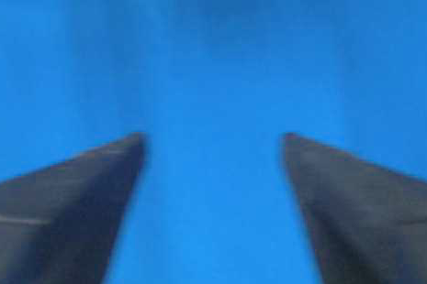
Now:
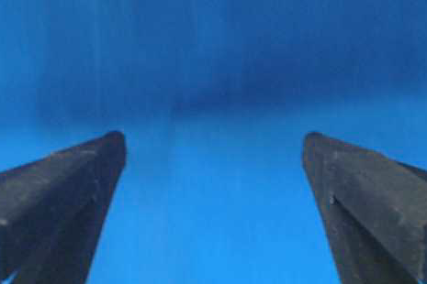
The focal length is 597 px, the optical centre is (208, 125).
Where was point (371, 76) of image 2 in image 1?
out of view
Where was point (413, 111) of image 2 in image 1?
out of view
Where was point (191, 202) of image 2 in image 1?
[202, 36]
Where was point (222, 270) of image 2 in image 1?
[224, 87]
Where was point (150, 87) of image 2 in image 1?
out of view
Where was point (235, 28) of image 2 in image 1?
out of view
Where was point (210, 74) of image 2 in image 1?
out of view
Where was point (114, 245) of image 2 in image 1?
[148, 68]
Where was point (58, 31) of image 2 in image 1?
out of view
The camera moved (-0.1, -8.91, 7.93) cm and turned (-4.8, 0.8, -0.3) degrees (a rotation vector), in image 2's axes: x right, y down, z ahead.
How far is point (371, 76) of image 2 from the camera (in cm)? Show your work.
In image 1: out of view, so can't triangulate
Depth by eye ≈ 18.6 cm
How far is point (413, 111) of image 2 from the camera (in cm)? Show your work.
In image 1: out of view, so can't triangulate
Depth by eye ≈ 18.8 cm
